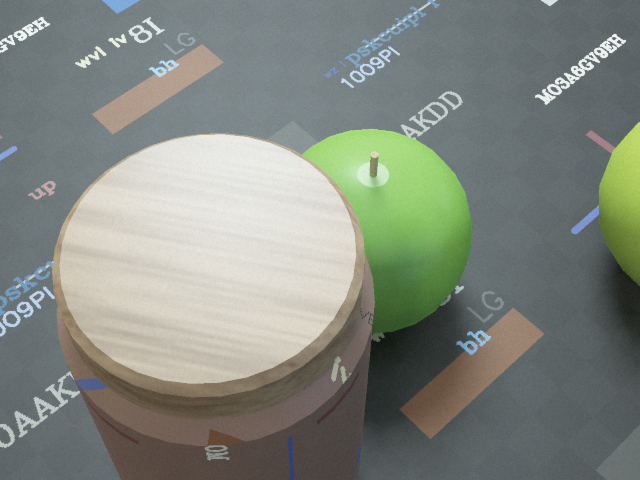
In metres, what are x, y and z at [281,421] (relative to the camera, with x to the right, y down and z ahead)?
(-0.008, 0.038, 0.212)

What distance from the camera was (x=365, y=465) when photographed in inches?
13.13

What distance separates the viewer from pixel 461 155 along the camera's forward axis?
0.406 meters

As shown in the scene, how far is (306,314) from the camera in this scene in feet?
0.673

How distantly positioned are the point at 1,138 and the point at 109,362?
23.8 centimetres

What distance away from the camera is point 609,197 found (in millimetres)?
345

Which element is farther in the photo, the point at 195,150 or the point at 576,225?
the point at 576,225

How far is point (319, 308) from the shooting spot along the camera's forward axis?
20.6 cm

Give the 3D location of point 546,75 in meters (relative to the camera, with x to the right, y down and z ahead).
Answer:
(0.097, -0.071, 0.430)

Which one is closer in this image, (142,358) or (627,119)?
(142,358)

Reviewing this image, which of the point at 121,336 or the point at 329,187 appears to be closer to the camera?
the point at 121,336

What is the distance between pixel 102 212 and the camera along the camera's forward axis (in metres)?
0.219

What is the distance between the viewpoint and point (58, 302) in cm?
20.8

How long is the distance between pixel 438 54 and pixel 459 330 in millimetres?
136

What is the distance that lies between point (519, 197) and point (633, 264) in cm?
6.5

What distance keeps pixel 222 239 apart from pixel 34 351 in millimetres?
168

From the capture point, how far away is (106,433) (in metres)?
0.232
